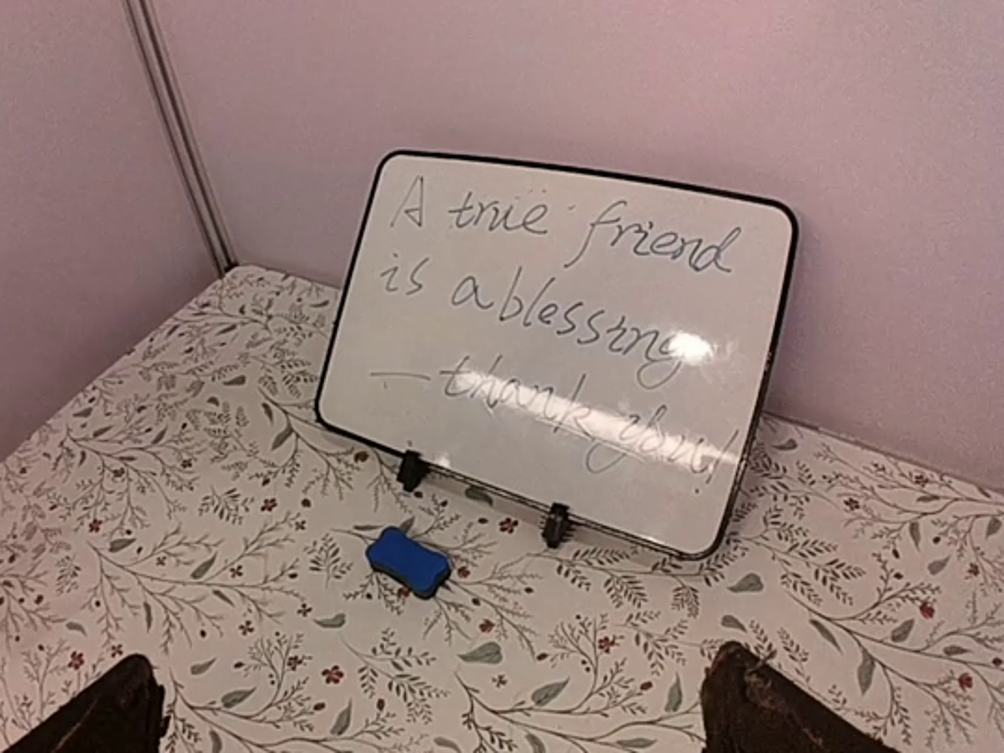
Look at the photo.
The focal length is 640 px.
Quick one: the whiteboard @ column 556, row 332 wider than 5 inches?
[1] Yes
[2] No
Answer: 1
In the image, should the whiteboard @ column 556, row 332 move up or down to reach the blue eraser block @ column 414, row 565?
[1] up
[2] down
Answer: 2
